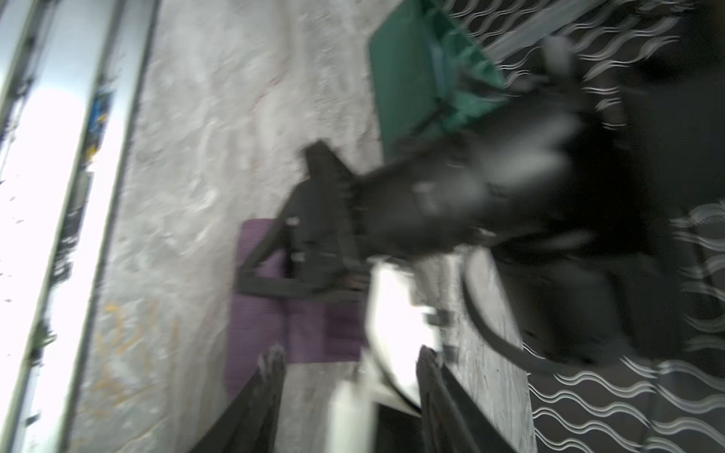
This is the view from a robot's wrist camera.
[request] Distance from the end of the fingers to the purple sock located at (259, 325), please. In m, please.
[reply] 0.107m
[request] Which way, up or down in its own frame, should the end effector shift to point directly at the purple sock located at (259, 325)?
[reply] down
